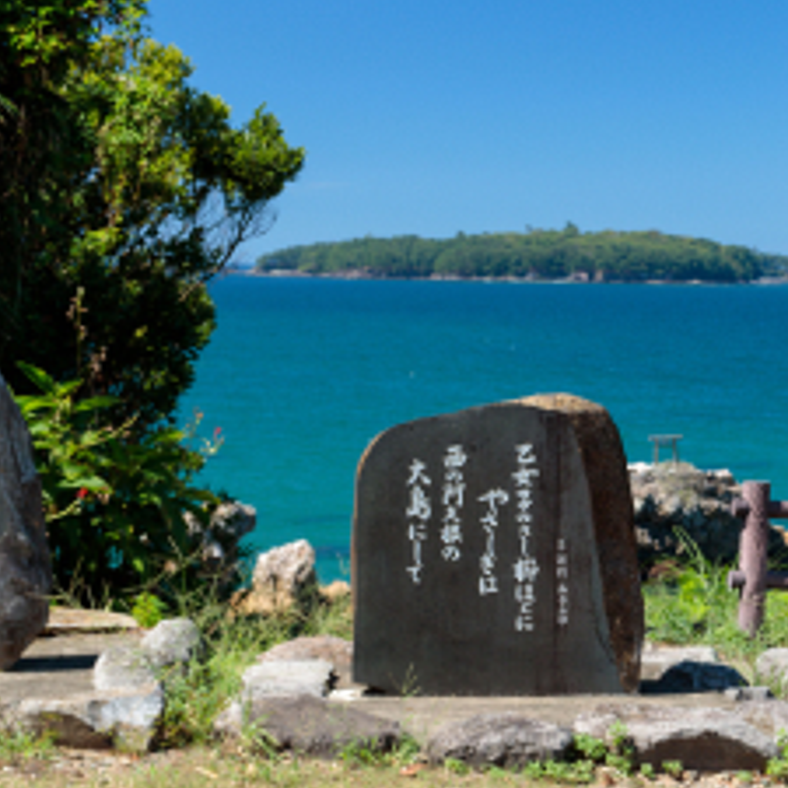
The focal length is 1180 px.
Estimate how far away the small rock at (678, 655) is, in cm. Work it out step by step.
Edges: (640, 661), (717, 661)
Actual size ≈ 36.5 cm
Size in the image = 717 - 640 = 77 px
Depth = focal length * actual size / size in the image = 1180 * 36.5 / 77 = 559.4 cm
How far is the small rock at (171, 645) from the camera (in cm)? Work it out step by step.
Edges: (139, 644), (203, 644)
Actual size ≈ 27.6 cm
Size in the image = 203 - 139 = 64 px
Depth = focal length * actual size / size in the image = 1180 * 27.6 / 64 = 508.9 cm
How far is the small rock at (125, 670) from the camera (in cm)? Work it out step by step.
Edges: (92, 671), (156, 671)
Actual size ≈ 25.8 cm
Size in the image = 156 - 92 = 64 px
Depth = focal length * actual size / size in the image = 1180 * 25.8 / 64 = 475.7 cm
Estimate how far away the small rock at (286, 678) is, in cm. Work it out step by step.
Edges: (241, 682), (333, 676)
Actual size ≈ 39.0 cm
Size in the image = sqrt((333 - 241)^2 + (682 - 676)^2) = 92 px
Depth = focal length * actual size / size in the image = 1180 * 39.0 / 92 = 500.2 cm
